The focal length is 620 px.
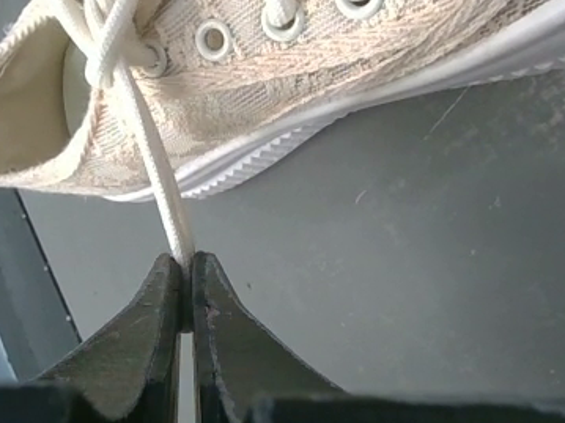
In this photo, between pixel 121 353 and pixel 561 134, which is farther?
pixel 561 134

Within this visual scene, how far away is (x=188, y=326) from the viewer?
99 millimetres

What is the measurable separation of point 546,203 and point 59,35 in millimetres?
134

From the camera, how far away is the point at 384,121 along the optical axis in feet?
0.598

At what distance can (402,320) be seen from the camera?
0.196 meters

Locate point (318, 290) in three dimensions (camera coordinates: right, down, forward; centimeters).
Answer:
(1.2, 2.7, 21.7)

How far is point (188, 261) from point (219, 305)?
0.030 meters

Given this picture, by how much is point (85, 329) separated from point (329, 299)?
19.5 cm

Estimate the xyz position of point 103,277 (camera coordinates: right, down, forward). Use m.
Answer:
(-0.096, 0.036, 0.325)

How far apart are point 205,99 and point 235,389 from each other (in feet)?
0.263

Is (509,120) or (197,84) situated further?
(509,120)

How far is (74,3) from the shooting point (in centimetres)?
13.4

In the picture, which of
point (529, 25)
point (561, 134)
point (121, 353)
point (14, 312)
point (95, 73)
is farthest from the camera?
point (14, 312)

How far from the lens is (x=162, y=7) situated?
5.22 inches

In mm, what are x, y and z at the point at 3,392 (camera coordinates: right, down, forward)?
(-16, 10, 34)

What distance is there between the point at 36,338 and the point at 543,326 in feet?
1.117

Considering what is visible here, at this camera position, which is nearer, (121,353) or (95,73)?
(121,353)

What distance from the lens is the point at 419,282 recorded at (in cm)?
18.8

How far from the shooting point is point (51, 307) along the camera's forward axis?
38.0 cm

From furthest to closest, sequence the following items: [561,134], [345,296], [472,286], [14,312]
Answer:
[14,312] > [345,296] > [472,286] > [561,134]

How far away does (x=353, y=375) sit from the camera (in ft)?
0.706

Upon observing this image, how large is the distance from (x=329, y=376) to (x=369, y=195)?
70mm

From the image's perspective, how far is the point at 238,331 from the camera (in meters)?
0.098
